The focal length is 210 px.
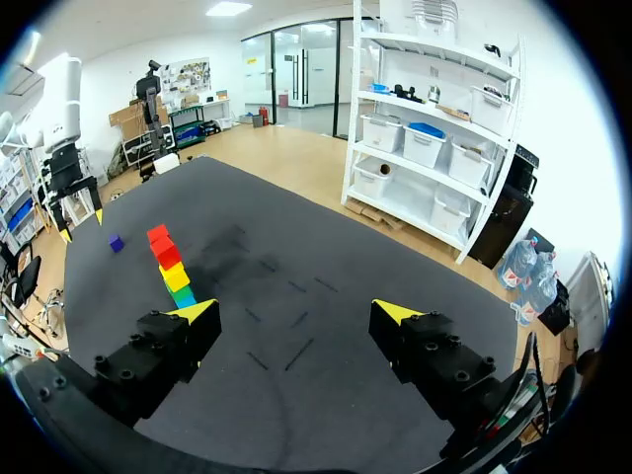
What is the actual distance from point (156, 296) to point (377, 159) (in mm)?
1713

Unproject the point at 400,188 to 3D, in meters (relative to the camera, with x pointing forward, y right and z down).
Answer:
(1.644, 0.837, -0.366)

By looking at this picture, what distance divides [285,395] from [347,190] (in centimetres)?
164.5

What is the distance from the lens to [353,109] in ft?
4.178

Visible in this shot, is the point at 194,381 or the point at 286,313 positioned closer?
the point at 194,381

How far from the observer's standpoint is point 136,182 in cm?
219.0

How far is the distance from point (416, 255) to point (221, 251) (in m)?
0.390

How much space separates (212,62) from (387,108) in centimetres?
341.4

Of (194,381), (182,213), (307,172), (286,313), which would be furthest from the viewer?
(307,172)

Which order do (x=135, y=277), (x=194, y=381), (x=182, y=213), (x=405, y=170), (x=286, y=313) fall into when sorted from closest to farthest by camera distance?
(x=194, y=381), (x=286, y=313), (x=135, y=277), (x=182, y=213), (x=405, y=170)

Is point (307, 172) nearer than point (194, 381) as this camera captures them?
No

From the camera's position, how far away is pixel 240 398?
191mm

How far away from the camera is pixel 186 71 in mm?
2442

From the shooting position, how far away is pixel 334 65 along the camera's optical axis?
2.540 meters

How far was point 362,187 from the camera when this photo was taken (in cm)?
158.9

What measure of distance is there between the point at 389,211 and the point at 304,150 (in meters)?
1.699

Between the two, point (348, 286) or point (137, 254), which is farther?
point (137, 254)

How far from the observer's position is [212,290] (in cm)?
31.8

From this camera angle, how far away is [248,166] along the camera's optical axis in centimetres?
236.2

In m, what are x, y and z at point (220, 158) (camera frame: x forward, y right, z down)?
(2.586, -1.128, -0.986)

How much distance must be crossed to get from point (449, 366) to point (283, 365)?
242mm

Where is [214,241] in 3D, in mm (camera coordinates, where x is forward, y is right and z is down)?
(406, -183, 23)

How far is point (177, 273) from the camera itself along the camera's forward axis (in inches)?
9.24
